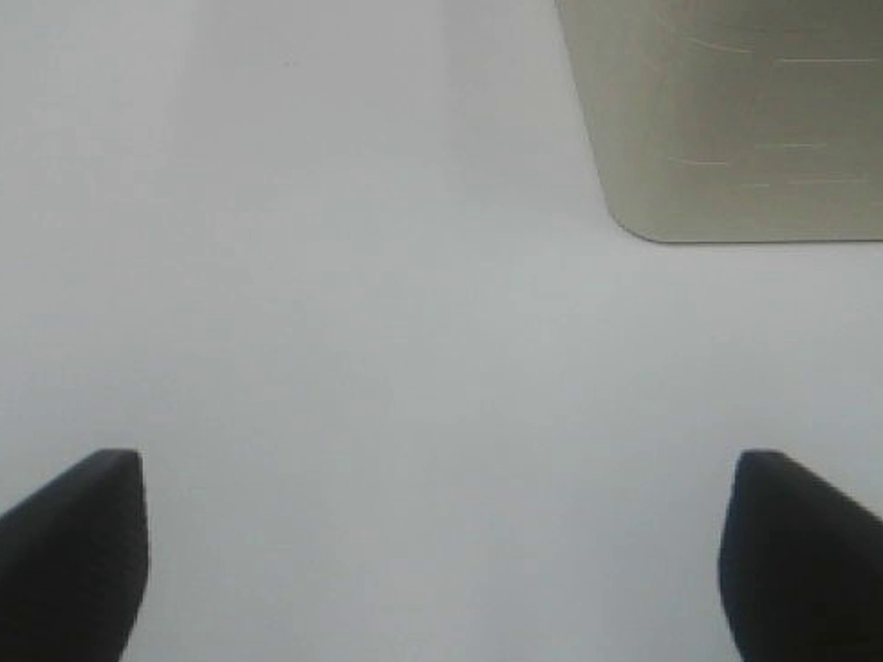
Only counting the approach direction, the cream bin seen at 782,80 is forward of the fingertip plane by 30 cm.
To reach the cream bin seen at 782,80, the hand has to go right.
